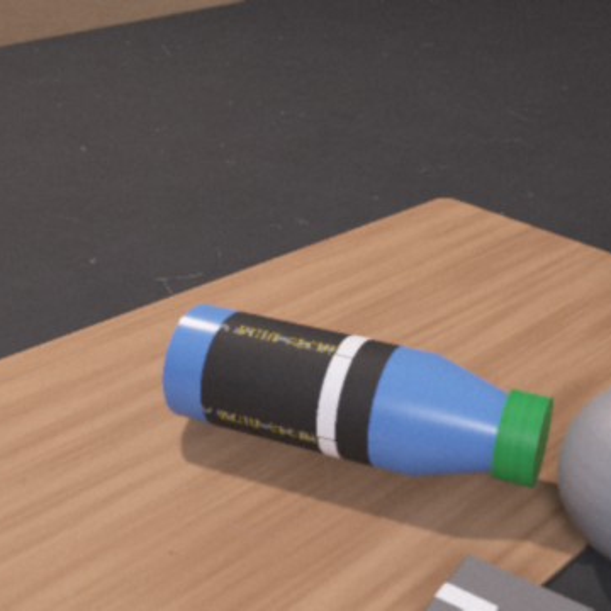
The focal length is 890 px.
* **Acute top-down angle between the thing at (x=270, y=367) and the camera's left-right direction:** 25 deg
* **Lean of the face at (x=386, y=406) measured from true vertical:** 35 deg
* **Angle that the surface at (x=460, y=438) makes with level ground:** 73 deg
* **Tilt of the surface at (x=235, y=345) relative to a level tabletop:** 32 deg
